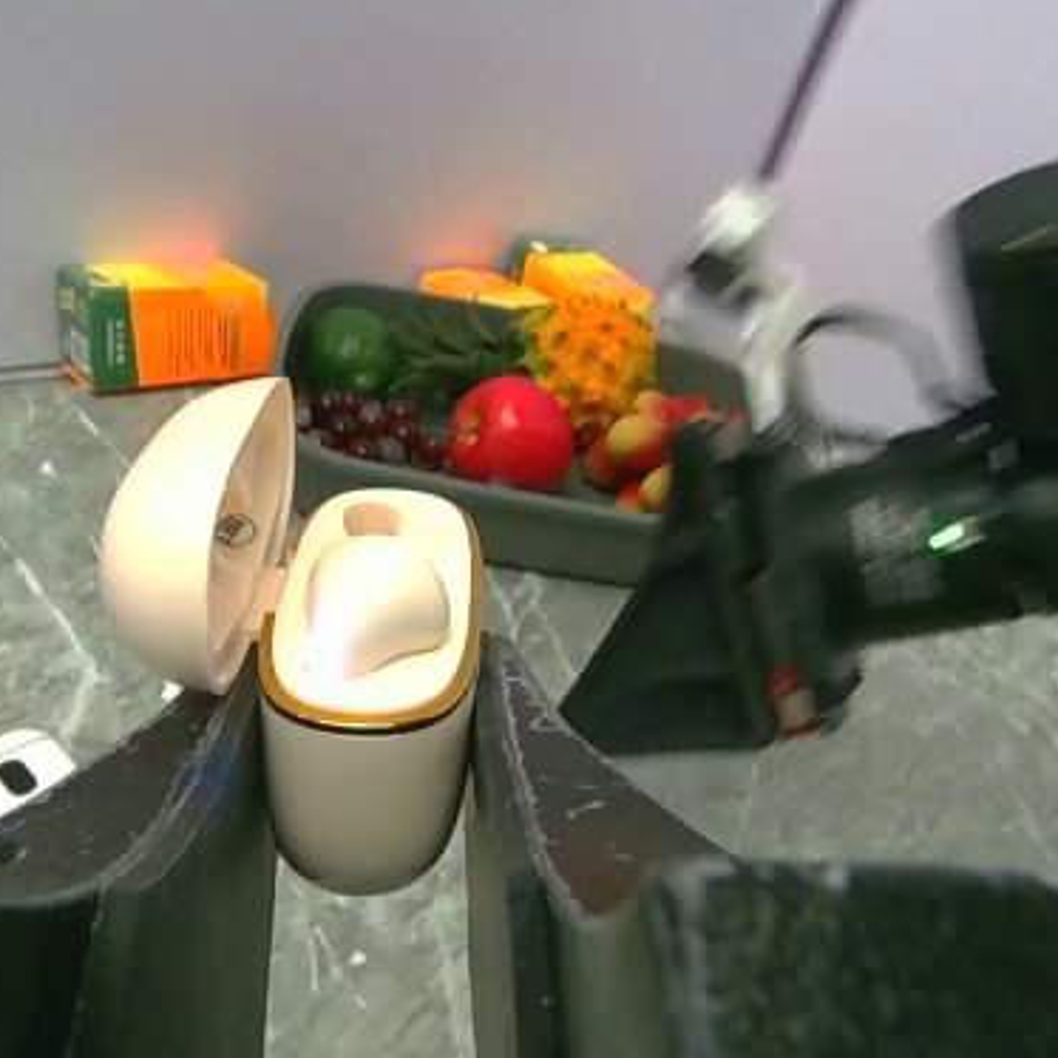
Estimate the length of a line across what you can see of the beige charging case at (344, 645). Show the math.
Physical size ~ 5.0 cm
Edge pixels: (174, 417), (459, 799)
Size in pixels = sqrt((459 - 174)**2 + (799 - 417)**2) = 477 px
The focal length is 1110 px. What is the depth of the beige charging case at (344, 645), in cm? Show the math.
Distance = focal length * physical size / size in pixels = 1110 * 5.0 / 477 = 11.6 cm
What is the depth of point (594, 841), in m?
0.079
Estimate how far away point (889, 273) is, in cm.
89.3
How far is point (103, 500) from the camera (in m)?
0.644
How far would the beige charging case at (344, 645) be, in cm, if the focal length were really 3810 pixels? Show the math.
Distance = focal length * physical size / size in pixels = 3810 * 5.0 / 477 = 39.9 cm
